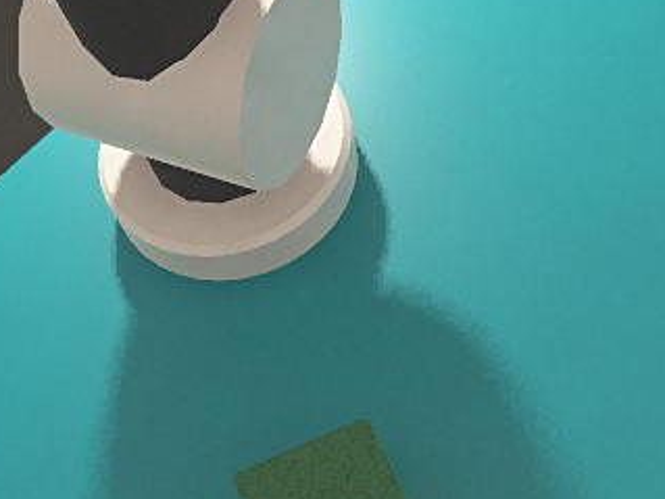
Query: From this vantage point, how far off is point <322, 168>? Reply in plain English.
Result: Point <322, 168> sits about 56.0 centimetres away.
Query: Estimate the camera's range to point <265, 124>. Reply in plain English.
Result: 48.2 centimetres.
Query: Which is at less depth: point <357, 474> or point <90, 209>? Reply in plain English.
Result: Pretty sure it's point <357, 474>.
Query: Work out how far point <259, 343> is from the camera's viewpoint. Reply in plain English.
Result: Maybe 55.4 centimetres.
